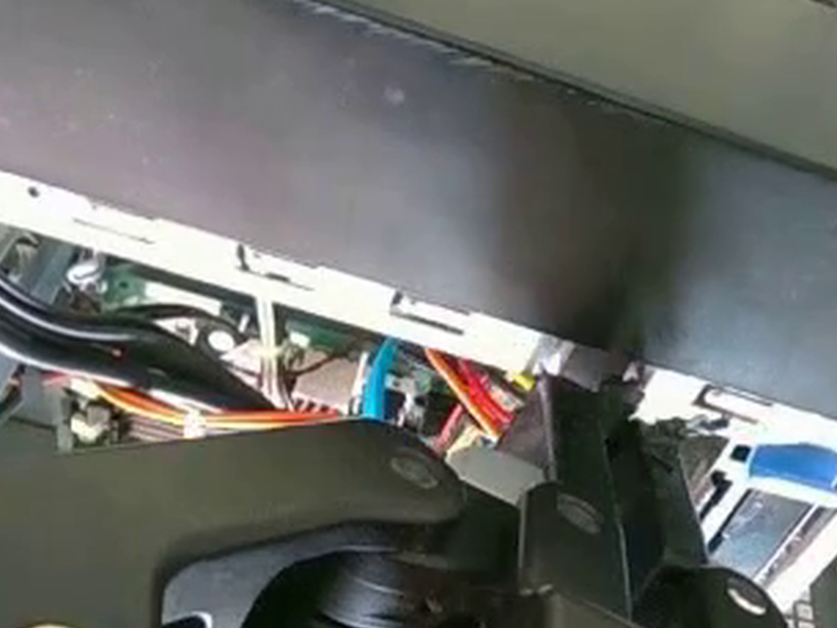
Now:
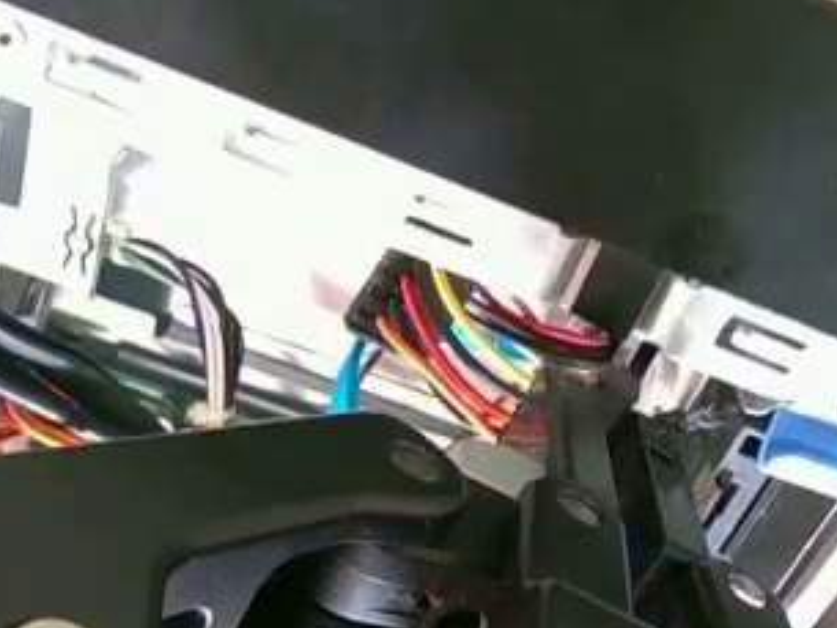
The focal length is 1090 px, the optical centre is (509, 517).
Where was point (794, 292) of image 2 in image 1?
[754, 376]
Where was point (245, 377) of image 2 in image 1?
hidden
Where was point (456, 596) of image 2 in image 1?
moved
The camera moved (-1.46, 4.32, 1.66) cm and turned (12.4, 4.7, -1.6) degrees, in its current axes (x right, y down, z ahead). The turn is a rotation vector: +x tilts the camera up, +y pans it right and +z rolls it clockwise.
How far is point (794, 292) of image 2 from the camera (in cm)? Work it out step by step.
In image 1: (754, 376)
Lens distortion: small
With the camera's turn undone = (754, 376) rotated by (-12.4, -4.7, 1.6) degrees = (661, 619)
Parallax in y = 619 − 292 = 327 px
Pixels from centre = 619 − 517 = 102 px
Depth = (focal length × move down − pixels from centre × move ahead) / parallax = (1090 × 4.32 − 102 × 1.66) / 327 = (4708.8 − 169.32) / 327 = 4539.48 / 327 = 13.9 cm
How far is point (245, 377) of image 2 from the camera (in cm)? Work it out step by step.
In image 1: hidden, so can't triangulate
Depth ≈ 34.4 cm
